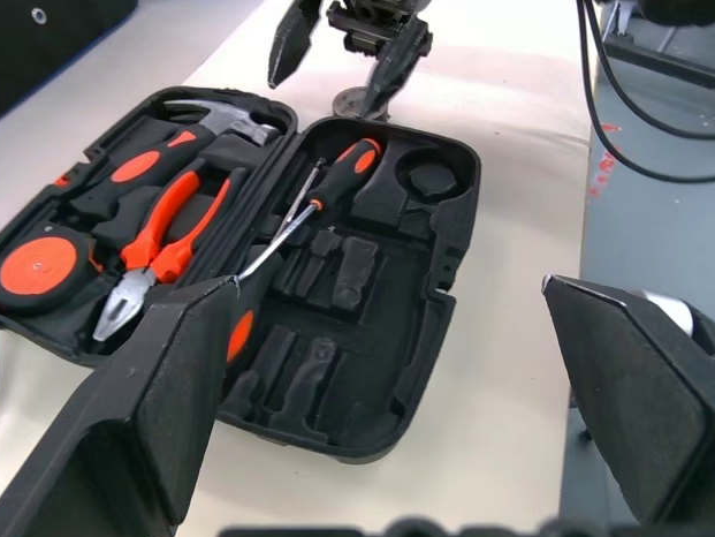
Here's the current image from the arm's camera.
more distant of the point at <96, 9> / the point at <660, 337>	the point at <96, 9>
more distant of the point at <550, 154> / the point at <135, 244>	the point at <550, 154>
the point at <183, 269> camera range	27.9 cm
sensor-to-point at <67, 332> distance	25.2 cm
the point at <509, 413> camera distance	24.6 cm
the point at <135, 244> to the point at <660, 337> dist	28.7 cm
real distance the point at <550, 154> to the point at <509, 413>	22.8 cm
